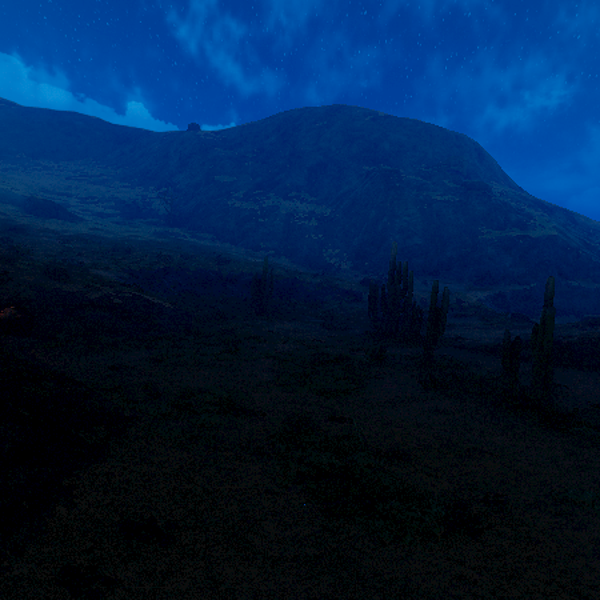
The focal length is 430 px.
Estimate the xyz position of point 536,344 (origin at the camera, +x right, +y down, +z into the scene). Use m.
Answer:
(6.74, 1.28, 12.07)

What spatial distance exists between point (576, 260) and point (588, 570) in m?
55.8

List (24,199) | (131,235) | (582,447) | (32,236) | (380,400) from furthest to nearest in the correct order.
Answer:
1. (24,199)
2. (131,235)
3. (32,236)
4. (380,400)
5. (582,447)

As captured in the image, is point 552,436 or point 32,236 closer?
point 552,436

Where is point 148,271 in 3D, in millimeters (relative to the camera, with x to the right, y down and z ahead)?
(-11491, -2154, 32571)

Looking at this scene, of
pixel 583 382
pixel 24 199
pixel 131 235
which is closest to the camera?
pixel 583 382

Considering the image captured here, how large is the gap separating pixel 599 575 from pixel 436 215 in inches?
2392

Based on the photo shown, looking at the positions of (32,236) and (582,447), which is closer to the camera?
(582,447)

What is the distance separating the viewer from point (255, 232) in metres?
64.1

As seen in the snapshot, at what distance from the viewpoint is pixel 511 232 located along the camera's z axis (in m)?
56.6

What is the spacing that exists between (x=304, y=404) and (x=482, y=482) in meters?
5.20

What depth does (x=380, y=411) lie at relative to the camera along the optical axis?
11564 mm

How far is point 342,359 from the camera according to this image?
17.7 m

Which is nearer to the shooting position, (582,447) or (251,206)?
(582,447)

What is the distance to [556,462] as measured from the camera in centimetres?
887

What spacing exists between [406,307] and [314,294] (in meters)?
16.4

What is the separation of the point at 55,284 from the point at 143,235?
39.1 meters

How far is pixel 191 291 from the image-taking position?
3340 centimetres

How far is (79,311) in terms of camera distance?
18605 mm

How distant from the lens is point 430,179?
75.1 metres

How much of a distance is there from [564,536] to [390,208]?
61.7 metres

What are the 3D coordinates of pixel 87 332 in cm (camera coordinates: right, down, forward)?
(-903, 140, 1811)

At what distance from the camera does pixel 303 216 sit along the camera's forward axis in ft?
227
